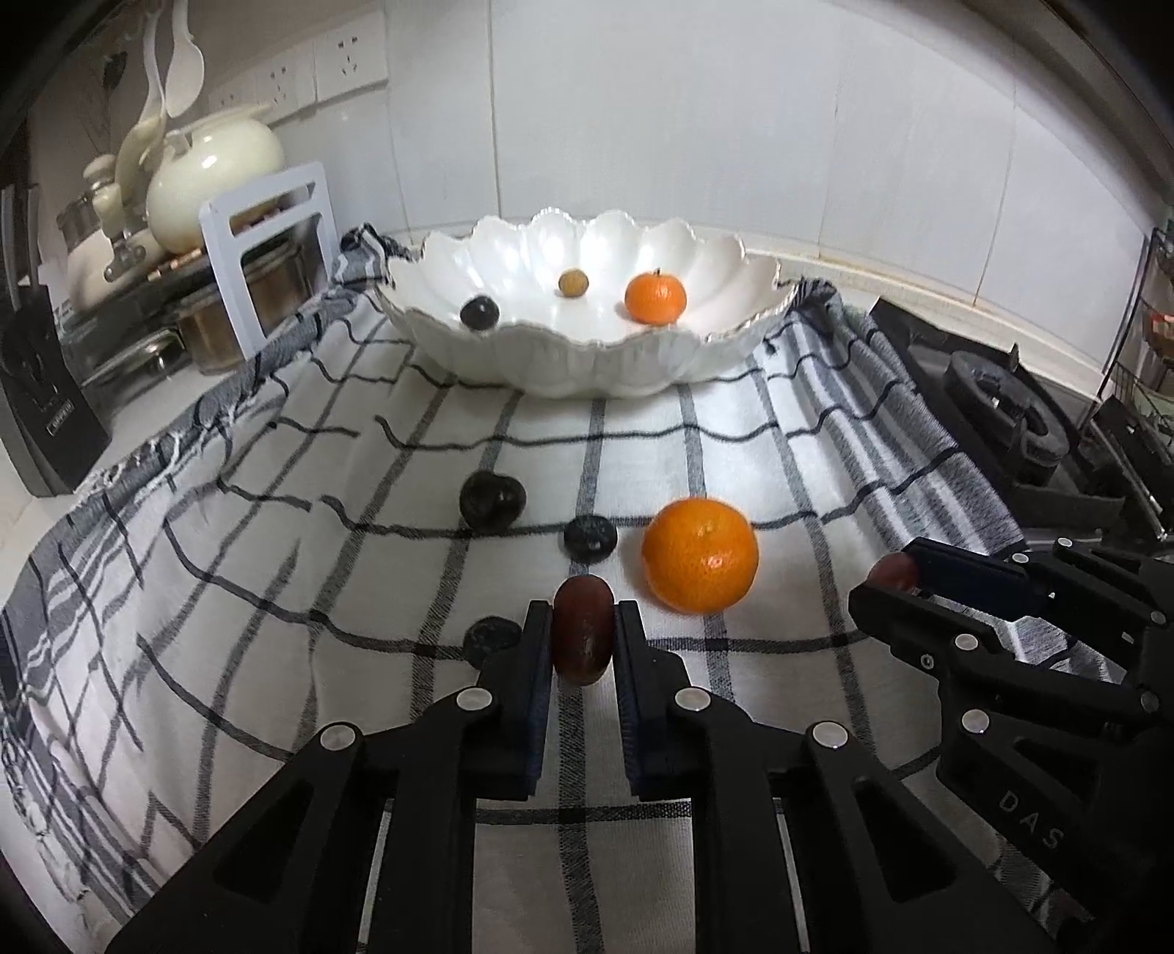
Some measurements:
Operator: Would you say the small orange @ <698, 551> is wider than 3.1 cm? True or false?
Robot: true
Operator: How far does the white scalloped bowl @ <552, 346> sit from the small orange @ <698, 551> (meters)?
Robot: 0.108 m
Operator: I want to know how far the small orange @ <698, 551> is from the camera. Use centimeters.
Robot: 15.2 cm
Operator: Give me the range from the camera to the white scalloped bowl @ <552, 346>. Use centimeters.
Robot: 19.1 cm
